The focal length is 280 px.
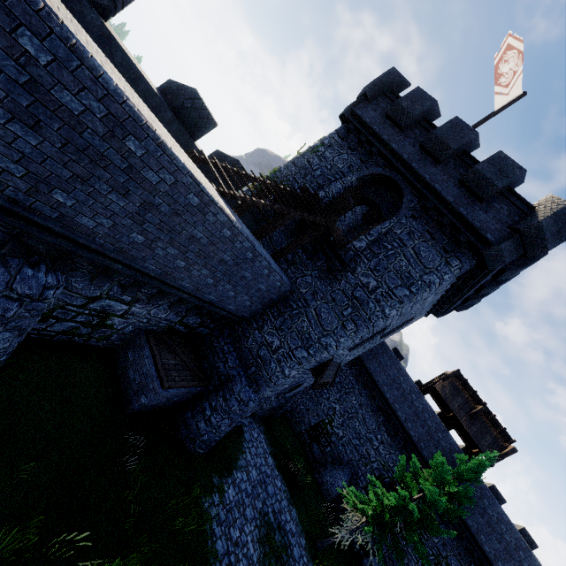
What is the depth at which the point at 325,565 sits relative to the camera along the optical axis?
49.8 ft

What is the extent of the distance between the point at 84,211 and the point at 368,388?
23809 mm

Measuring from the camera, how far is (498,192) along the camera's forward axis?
446 inches

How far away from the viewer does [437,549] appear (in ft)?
64.0

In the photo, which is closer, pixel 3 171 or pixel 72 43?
pixel 72 43

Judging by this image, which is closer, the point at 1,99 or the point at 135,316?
the point at 1,99

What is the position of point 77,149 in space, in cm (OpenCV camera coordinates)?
(-310, -201, 427)

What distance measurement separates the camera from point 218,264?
8.48m

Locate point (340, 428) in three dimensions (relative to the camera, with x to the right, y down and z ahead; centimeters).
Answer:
(480, 1205, 2344)

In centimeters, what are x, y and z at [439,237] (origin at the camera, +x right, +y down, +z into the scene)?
(662, -193, 1201)

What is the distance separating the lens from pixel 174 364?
10.9 meters

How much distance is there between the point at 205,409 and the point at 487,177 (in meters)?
14.6

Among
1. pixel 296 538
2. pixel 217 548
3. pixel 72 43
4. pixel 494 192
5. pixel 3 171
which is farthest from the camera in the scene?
pixel 296 538

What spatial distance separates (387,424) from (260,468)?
12.2 meters

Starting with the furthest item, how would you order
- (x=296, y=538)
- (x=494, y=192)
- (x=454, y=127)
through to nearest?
(x=296, y=538)
(x=454, y=127)
(x=494, y=192)

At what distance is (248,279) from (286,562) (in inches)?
508

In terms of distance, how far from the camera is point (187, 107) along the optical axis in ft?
28.2

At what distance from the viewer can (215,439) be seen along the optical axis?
11547mm

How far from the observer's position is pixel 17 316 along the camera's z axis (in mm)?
5773

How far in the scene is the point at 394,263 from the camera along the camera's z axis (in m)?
12.2

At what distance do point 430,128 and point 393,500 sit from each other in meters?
18.1

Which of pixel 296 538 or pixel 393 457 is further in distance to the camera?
pixel 393 457

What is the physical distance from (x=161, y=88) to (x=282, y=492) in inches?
753
